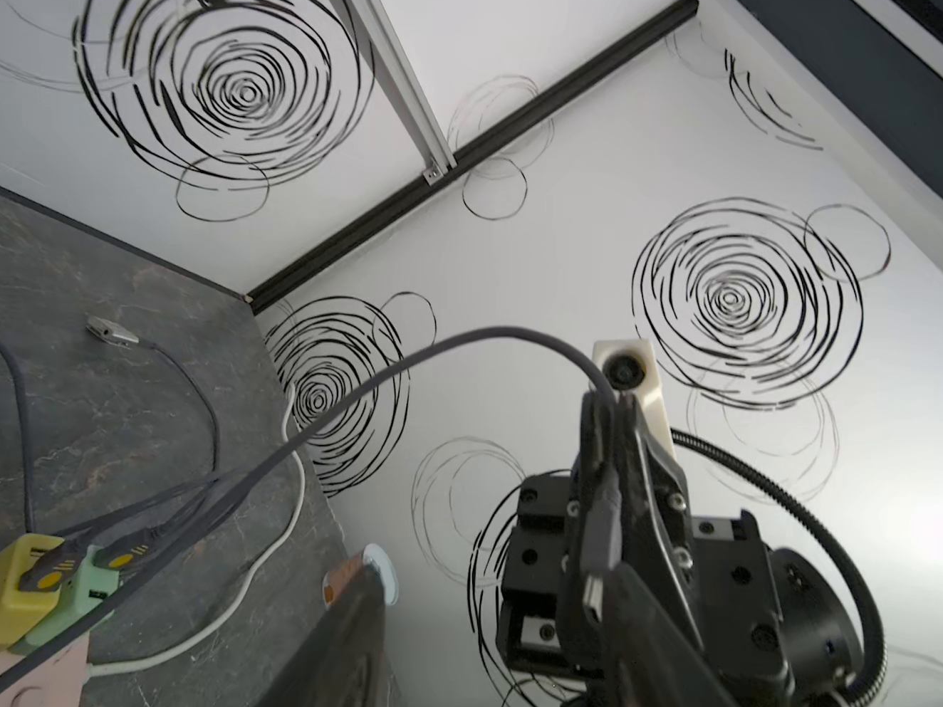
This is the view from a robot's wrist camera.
1. To get the tool pointing straight at the green adapter at x=72, y=590, which way do I go and by how much? Roughly is fine.
left by 24 centimetres and down by 17 centimetres
2. To get the tool pointing straight at the yellow adapter at x=10, y=587, which way do I go and by how much? Roughly is fine.
left by 25 centimetres and down by 15 centimetres
3. Does the plug at x=601, y=542 lie left or right of the jaws?
right
4. If the hand keeps moving straight where it points, how far until the fingertips are level with the yellow adapter at x=10, y=587? Roughly is fine.
~10 centimetres
5. Camera-to-green adapter at x=72, y=590 range? Roughly is fine.
~27 centimetres
